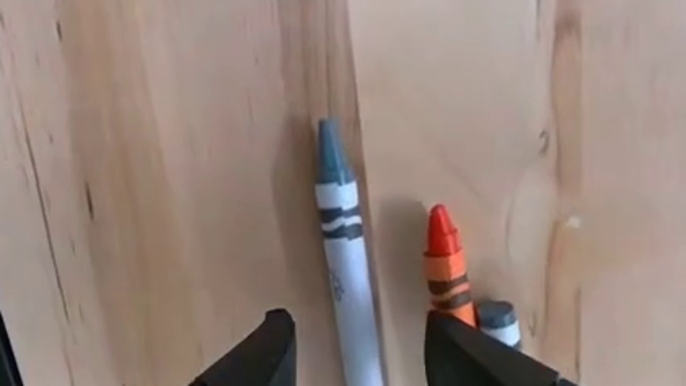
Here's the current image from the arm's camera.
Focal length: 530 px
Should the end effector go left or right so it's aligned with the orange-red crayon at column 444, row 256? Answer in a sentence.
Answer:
The orange-red crayon at column 444, row 256 lies to the gripper's right.
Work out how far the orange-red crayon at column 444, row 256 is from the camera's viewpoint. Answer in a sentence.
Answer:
The orange-red crayon at column 444, row 256 lies at roughly 4.3in from the camera.
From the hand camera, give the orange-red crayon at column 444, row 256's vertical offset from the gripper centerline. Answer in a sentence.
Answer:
To line the gripper up with the orange-red crayon at column 444, row 256 in its own frame, it must move 0.6in up.
